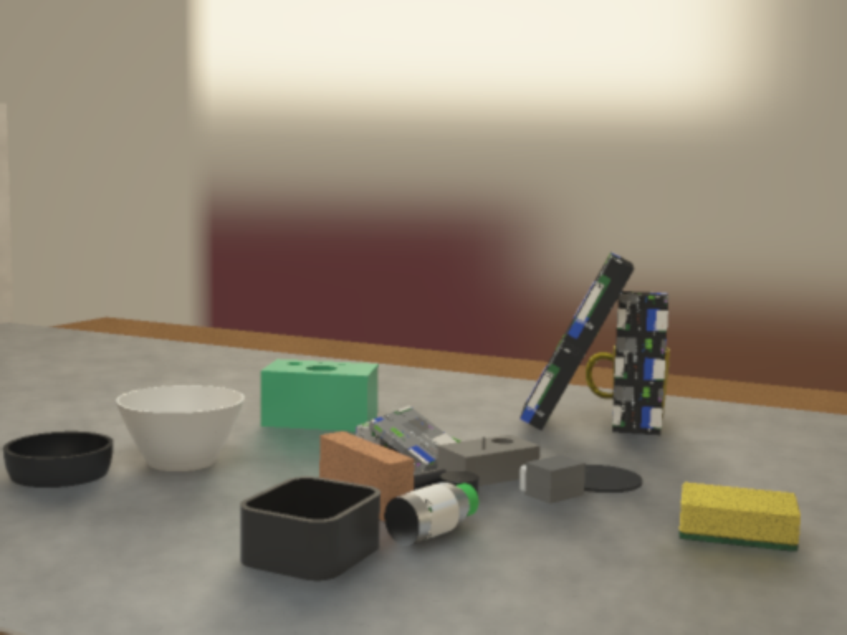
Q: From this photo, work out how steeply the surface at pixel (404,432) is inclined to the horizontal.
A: 28 deg
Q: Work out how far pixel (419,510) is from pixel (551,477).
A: 18.8 centimeters
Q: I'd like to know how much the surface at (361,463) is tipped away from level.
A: 89 deg
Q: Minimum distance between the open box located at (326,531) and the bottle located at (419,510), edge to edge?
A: 1.0 centimeters
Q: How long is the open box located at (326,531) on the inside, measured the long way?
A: 9.7 centimeters
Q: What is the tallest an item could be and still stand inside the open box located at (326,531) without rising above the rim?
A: 4.5 centimeters
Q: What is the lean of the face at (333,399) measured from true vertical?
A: 0 deg
